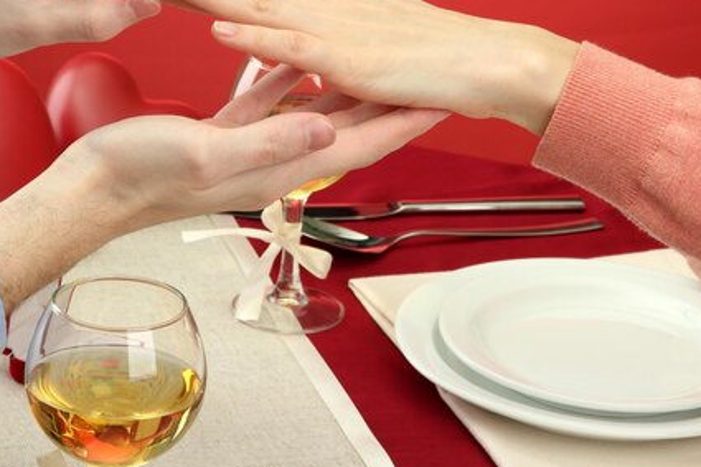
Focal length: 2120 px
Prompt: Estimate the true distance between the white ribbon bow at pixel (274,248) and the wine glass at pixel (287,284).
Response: roughly 0.03 m

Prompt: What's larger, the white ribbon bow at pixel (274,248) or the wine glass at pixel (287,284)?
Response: the wine glass

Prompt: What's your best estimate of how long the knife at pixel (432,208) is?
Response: roughly 0.22 m

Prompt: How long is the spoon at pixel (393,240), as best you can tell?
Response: roughly 0.18 m

